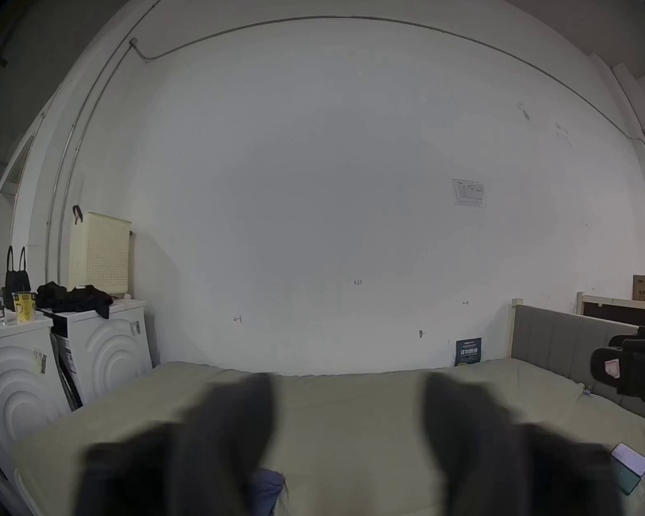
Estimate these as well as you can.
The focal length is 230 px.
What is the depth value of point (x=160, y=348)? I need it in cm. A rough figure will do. 120 cm
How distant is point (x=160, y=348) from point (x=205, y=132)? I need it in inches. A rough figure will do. 55 in
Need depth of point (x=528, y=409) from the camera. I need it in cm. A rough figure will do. 46 cm
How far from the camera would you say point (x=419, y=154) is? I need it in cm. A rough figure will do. 117 cm
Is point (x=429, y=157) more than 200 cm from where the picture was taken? No
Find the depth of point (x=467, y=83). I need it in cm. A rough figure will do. 119 cm
